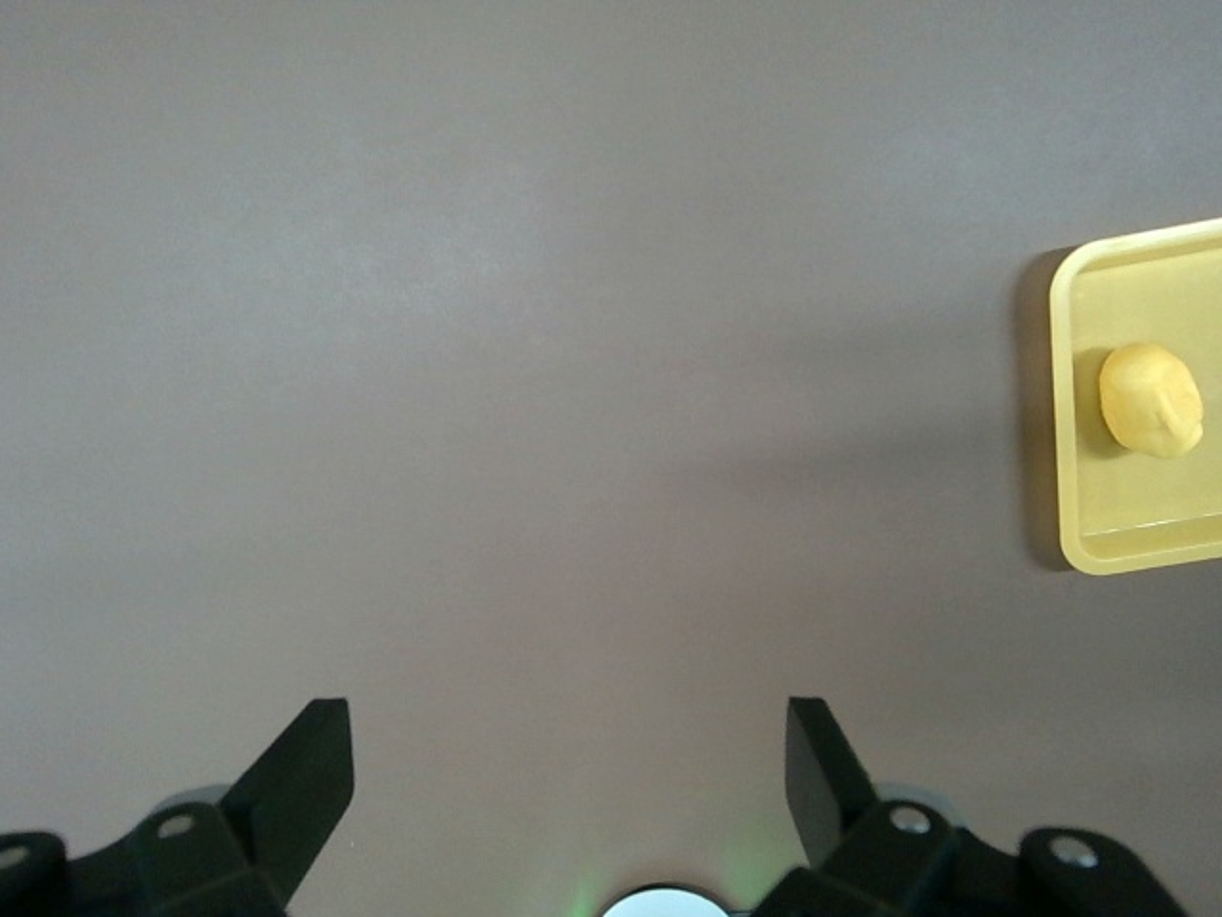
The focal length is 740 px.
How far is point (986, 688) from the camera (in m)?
0.637
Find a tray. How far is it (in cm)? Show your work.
Location: (1138, 511)
Edge pixels: (1136, 235), (1136, 568)
Size in pixels = 568 − 235 = 333 px
Real size ≈ 25.6 cm
Distance = focal length × real size ÷ size in pixels = 740 × 25.6 ÷ 333 = 56.9 cm
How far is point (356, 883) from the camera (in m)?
0.712
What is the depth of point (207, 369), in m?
0.607
